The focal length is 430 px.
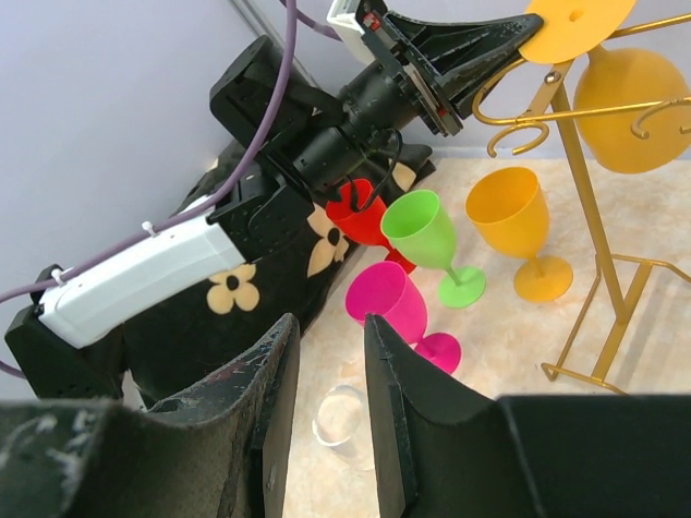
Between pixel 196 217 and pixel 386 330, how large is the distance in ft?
0.960

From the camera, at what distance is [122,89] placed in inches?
29.46

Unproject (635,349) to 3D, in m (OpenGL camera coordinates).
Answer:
(0.310, -0.097, -0.450)

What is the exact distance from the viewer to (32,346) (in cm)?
36.9

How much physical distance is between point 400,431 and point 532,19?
0.315 meters

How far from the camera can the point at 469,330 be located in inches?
22.99

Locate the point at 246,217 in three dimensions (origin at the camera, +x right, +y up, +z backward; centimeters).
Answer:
(-8.3, 3.5, -35.9)

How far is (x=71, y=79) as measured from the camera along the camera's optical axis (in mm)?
701

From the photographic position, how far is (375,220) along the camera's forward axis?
64.6 cm

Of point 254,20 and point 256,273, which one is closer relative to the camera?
point 256,273

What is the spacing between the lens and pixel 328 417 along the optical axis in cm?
41.0

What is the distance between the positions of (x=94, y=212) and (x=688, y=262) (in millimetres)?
886

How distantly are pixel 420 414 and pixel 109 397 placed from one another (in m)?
0.434

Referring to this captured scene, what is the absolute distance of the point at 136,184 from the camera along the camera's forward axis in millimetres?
792

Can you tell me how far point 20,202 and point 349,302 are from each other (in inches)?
23.11

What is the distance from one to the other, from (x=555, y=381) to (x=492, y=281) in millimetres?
172

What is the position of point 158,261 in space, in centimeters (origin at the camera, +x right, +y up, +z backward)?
(-16.2, -0.2, -36.8)

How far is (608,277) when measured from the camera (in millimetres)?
386

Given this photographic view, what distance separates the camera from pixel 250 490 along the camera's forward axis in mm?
67

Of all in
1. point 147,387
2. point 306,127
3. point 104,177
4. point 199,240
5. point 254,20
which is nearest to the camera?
point 306,127

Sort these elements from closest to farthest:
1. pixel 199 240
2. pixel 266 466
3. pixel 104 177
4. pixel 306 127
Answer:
pixel 266 466 < pixel 306 127 < pixel 199 240 < pixel 104 177

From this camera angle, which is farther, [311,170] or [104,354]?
[104,354]

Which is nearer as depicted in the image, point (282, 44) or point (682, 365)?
point (682, 365)
